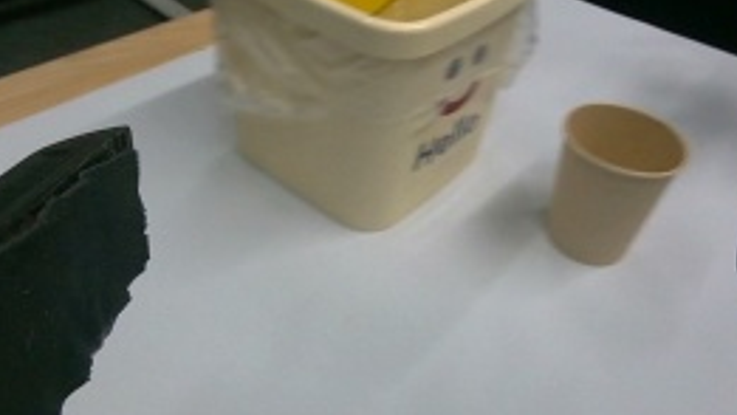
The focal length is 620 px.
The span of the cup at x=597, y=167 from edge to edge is 0.06 m.
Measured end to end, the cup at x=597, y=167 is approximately 0.10 m.
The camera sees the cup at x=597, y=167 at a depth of 0.34 m.
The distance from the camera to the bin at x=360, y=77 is 0.32 m.
